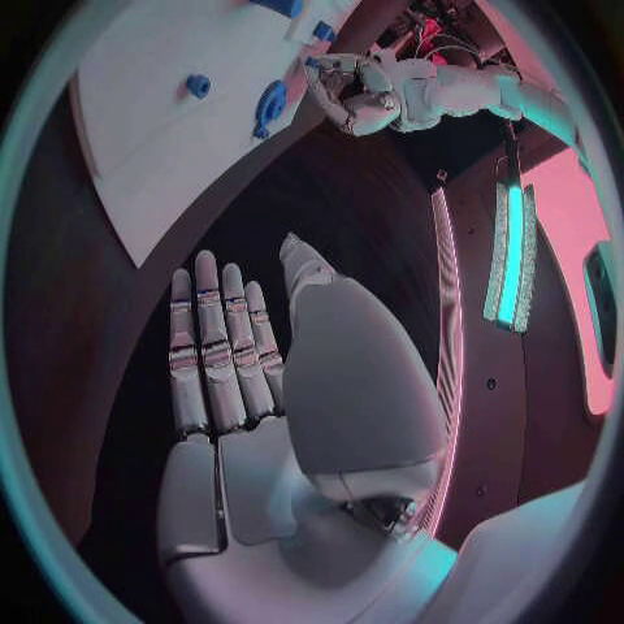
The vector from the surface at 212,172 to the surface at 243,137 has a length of 6.5 centimetres.
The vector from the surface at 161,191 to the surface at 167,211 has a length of 3.3 centimetres.
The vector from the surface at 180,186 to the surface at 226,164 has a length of 9.7 centimetres.
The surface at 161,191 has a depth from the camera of 12.1 centimetres.
